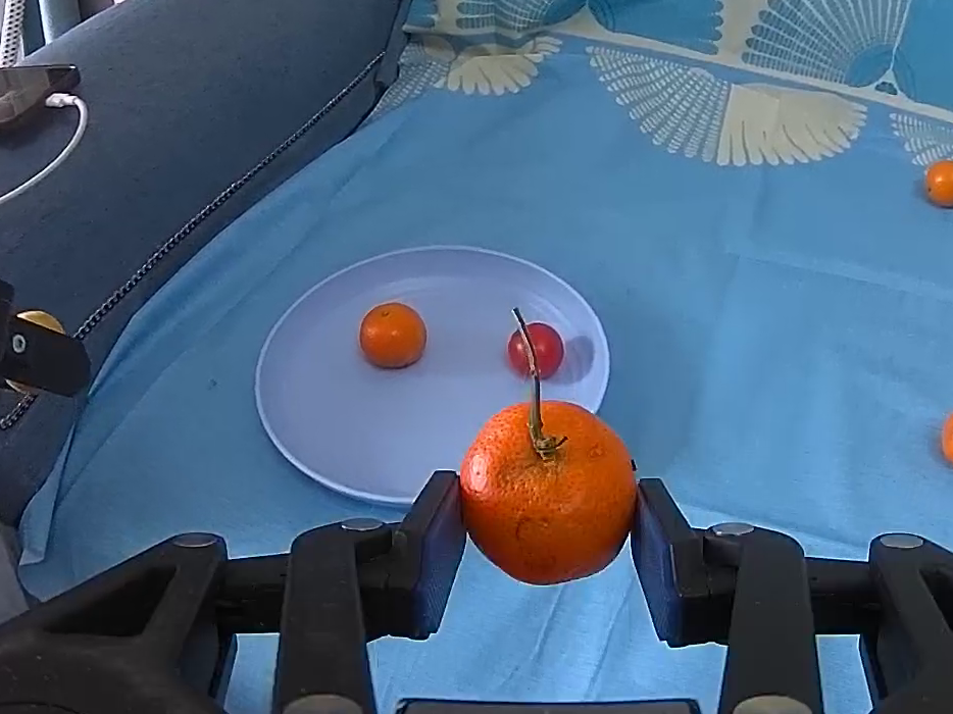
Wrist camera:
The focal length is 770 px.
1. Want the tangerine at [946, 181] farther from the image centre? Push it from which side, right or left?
left
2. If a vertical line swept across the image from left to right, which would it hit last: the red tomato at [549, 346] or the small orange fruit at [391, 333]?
the red tomato
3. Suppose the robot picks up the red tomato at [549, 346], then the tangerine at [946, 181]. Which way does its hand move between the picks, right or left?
right
